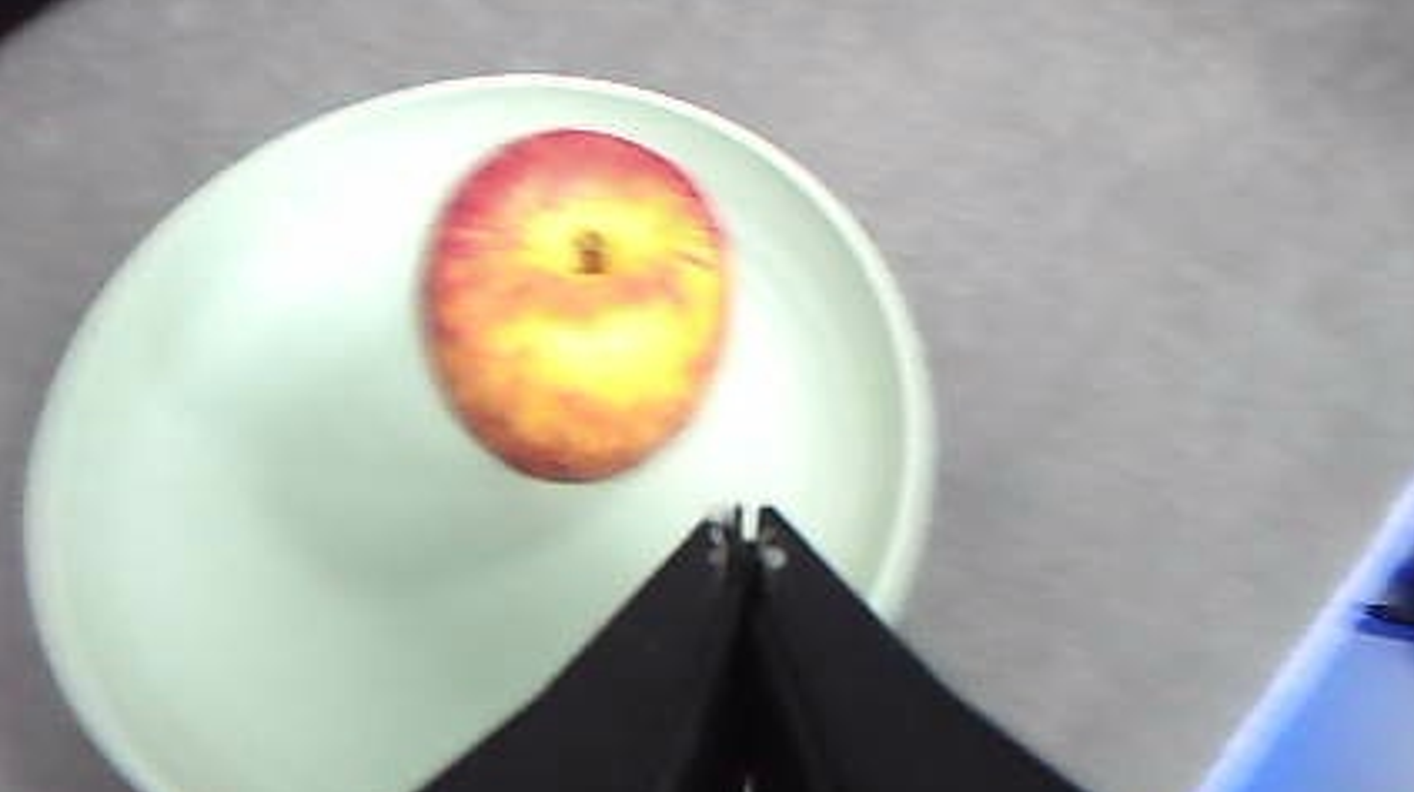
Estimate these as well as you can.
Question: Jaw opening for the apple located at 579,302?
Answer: 6.7 cm

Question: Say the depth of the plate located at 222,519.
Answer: 35.6 cm

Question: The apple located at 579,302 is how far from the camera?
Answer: 31.2 cm

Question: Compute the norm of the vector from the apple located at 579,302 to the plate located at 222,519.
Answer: 11.2 cm

